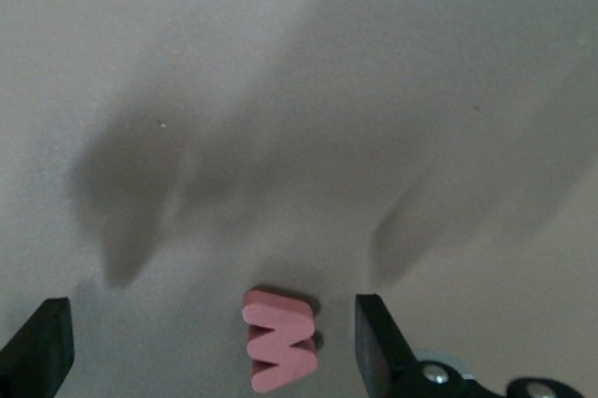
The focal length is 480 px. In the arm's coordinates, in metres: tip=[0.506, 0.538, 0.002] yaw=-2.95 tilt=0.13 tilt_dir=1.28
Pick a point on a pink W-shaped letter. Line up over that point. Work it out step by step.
Pink W-shaped letter: pixel (280, 341)
Going straight down, the gripper lands at: (216, 295)
Offset right in the image: about 0.022 m
Offset up in the image: about -0.011 m
Image right, in the arm's axes = (cos(yaw), sin(yaw)) = (cos(-2.95), sin(-2.95)) = (-0.982, -0.190)
Image up, in the arm's axes = (-sin(yaw), cos(yaw)) = (0.190, -0.982)
Move = offset right * image right + offset up * image up = 0.022 * (-0.982, -0.190) + (-0.011) * (0.190, -0.982) = (-0.024, 0.007) m
Goal = tip + move = (0.506, 0.538) + (-0.024, 0.007) = (0.482, 0.545) m
Distance to move = sqrt((-0.024)^2 + 0.007^2) = 0.025 m
Lined up already (within 0.02 m)? 0.025 >= 0.02, so no
